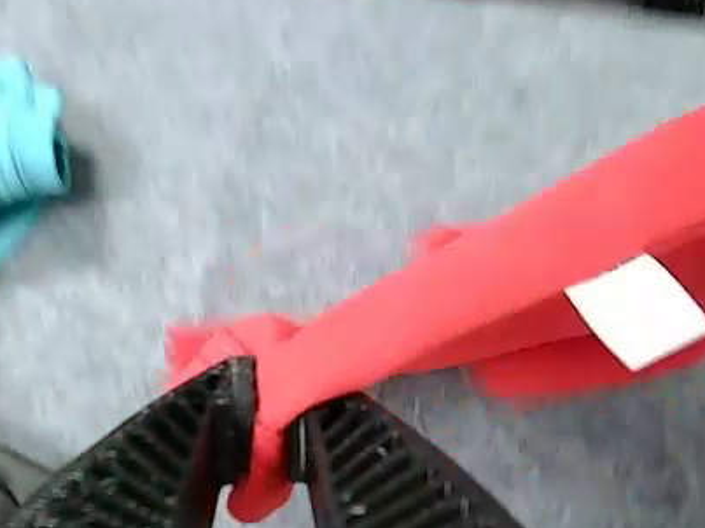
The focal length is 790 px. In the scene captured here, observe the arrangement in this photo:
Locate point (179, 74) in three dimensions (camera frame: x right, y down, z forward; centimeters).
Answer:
(-11.5, -12.7, 52.2)

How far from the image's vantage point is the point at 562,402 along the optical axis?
407 mm

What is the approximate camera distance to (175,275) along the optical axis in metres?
0.445

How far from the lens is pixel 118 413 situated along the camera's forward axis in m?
0.406

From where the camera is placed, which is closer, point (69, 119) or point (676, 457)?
point (676, 457)

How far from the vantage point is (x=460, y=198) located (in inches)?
18.43

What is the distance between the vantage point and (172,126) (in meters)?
0.499

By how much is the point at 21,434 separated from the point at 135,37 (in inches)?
11.08

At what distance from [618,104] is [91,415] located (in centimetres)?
35.8

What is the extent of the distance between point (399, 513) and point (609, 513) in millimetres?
315

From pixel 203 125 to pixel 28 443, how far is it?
218mm

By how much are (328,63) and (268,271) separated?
16.0 centimetres

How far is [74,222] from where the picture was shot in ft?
1.524

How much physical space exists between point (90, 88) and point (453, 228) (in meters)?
0.258

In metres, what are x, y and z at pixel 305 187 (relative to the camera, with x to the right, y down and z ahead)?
(-0.028, -0.046, 0.474)

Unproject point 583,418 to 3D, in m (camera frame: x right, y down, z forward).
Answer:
(0.113, 0.076, 0.403)

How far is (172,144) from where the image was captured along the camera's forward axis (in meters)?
0.493

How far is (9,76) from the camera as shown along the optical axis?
1.395 feet

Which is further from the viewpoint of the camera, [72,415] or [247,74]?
[247,74]

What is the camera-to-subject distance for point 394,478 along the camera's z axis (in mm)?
105
